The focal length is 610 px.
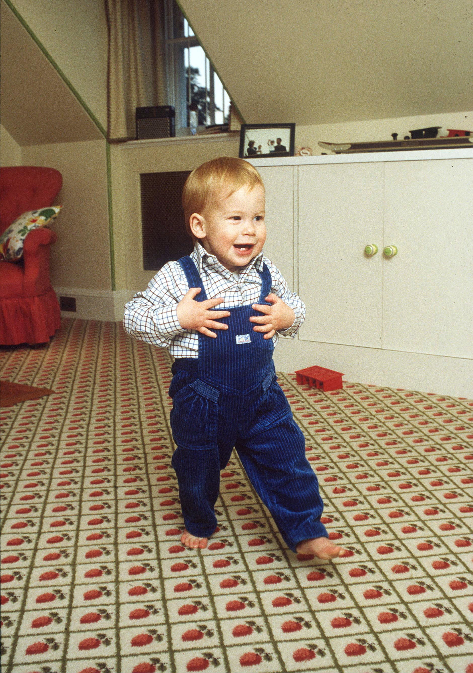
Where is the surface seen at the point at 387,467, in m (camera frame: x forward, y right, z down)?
(1.66, 0.41, 0.36)

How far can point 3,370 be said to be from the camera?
8.84ft

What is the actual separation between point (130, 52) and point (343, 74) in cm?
154

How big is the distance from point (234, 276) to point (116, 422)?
1.04 metres

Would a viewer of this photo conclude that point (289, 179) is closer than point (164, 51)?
Yes

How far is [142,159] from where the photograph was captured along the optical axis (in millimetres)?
3623

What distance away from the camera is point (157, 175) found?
11.8 ft

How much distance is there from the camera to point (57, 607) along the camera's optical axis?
1.08 meters

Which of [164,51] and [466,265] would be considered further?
[164,51]

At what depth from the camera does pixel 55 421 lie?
2.05m

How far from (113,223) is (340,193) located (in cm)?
182

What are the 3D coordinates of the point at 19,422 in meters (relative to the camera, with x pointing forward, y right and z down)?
(2.05, -0.73, 0.29)

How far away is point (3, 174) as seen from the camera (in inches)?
138

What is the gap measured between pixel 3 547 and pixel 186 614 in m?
0.47

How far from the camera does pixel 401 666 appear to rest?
92 centimetres

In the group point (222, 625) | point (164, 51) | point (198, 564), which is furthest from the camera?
point (164, 51)

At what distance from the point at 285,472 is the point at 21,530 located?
0.63 meters

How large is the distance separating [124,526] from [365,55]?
79.3 inches

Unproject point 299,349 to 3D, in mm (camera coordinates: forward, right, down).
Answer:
(2568, 268, 53)

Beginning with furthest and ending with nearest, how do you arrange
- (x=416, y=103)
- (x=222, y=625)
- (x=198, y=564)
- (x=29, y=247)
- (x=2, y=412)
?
1. (x=29, y=247)
2. (x=416, y=103)
3. (x=2, y=412)
4. (x=198, y=564)
5. (x=222, y=625)

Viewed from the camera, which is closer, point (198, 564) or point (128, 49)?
point (198, 564)

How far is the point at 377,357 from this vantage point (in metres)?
2.38

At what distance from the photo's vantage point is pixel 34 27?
3127 millimetres
